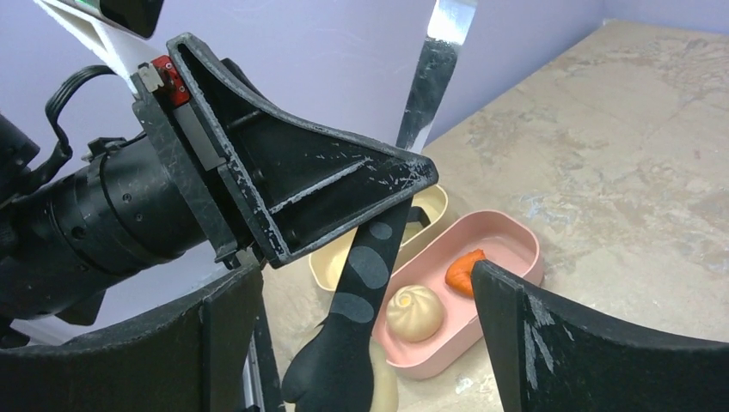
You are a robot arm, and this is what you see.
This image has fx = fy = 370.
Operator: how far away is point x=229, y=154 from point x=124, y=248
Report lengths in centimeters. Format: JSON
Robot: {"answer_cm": 6.6}
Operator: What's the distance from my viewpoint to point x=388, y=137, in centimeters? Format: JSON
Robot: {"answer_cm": 59.8}
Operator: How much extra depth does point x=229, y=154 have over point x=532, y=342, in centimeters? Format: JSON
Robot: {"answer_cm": 5.5}
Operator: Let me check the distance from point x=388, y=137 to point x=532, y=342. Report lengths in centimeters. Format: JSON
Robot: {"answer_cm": 52.7}
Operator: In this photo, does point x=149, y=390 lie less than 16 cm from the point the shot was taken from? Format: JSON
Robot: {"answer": true}
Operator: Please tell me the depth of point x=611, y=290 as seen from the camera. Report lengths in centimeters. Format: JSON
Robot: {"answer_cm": 33.4}
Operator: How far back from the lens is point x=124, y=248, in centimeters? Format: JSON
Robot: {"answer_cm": 16.2}
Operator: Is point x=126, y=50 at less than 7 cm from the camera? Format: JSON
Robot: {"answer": false}
